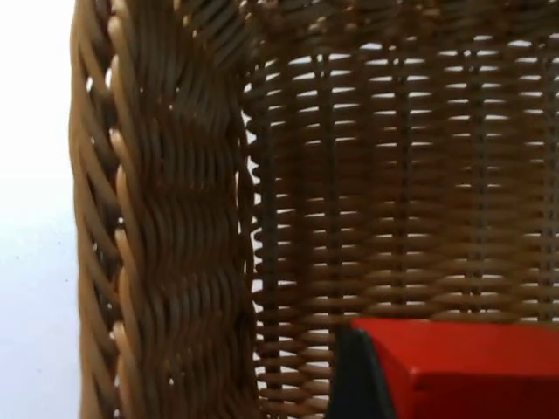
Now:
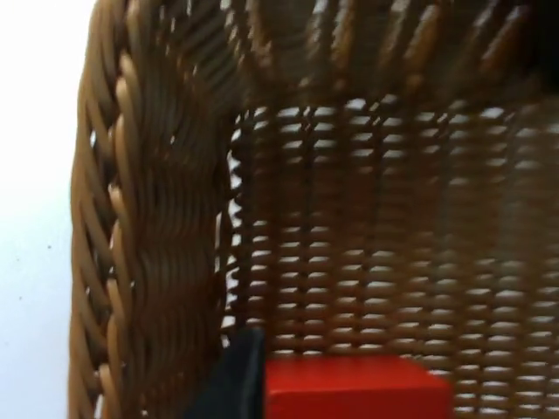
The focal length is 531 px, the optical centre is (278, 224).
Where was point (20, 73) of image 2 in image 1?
[46, 56]
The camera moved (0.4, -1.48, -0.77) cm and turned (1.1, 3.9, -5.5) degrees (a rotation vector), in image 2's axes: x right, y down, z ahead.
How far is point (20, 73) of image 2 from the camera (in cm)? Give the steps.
In image 1: (46, 56)
Lens distortion: small
Without the rotation = (46, 56) rotated by (-1.1, -3.9, 5.5) degrees = (21, 38)
Disparity in y = 38 - 73 = -35 px
Pixels from centre = 38 - 224 = -186 px
Depth = (focal length * move down - pixels from centre * move ahead) / disparity = (531 * (-1.48) - (-186) * (-0.77)) / (-35) = (-785.88 - 143.22) / (-35) = -929.1 / (-35) = 26.5 cm
